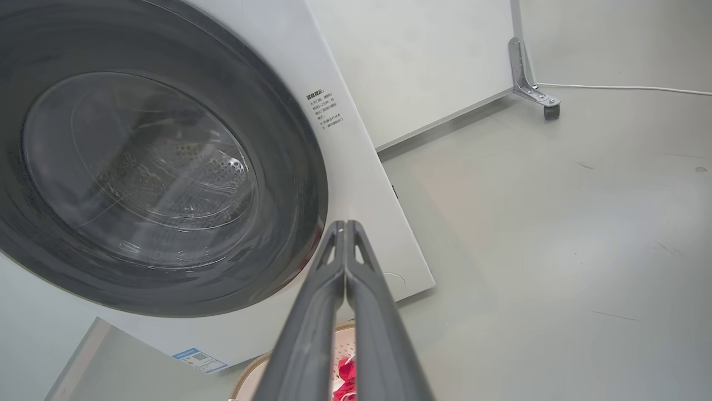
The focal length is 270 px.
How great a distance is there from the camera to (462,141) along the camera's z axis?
1.043 metres

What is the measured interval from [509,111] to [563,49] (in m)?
0.504

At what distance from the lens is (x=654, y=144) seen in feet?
2.058

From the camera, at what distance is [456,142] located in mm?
1056

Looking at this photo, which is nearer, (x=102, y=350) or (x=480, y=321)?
(x=480, y=321)

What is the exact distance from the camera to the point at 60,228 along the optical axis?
39.7 centimetres

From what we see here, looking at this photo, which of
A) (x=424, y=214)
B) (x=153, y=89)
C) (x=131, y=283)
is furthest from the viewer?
(x=424, y=214)

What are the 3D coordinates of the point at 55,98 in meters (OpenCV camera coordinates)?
(-0.363, -0.148, 0.310)

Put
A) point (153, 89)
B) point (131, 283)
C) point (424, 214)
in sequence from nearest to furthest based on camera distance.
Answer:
1. point (153, 89)
2. point (131, 283)
3. point (424, 214)

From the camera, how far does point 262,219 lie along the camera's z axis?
42.8 centimetres

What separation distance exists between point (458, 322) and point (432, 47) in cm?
85.5

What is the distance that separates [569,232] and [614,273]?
0.403 feet

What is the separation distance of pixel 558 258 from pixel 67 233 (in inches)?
34.22

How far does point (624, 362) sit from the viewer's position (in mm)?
382

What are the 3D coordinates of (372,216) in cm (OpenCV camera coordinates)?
(2.8, -0.9, 45.5)

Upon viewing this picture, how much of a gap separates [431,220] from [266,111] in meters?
0.594

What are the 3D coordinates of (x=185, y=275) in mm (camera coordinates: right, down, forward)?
(-297, 93, 472)

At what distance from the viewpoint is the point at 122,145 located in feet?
1.270

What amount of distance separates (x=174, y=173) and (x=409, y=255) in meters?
0.422

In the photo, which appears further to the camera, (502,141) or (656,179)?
(502,141)

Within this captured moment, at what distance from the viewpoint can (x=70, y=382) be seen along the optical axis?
37.26 inches

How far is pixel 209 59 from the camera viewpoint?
11.62 inches
